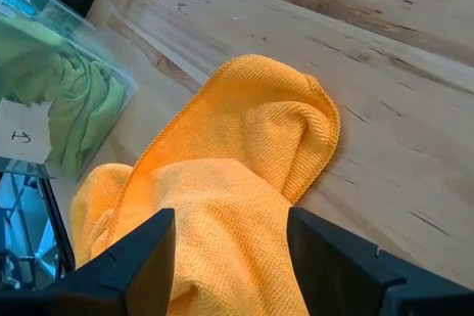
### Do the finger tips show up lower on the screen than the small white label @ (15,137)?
Yes.

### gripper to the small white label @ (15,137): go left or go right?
Left.

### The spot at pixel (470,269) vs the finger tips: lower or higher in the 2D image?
Lower.

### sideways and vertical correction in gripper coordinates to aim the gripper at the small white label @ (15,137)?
19.4 centimeters to the left; 3.1 centimeters down.

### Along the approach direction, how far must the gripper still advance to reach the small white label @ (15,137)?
21.2 centimeters.

